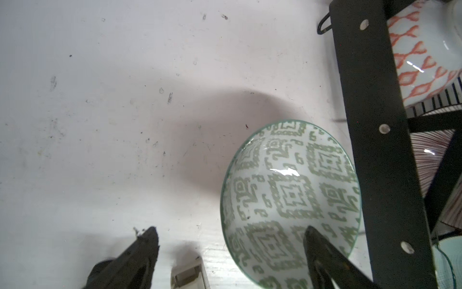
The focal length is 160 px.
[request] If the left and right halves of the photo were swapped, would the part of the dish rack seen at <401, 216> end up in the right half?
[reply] no
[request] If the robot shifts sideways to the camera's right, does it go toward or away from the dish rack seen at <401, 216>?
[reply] toward
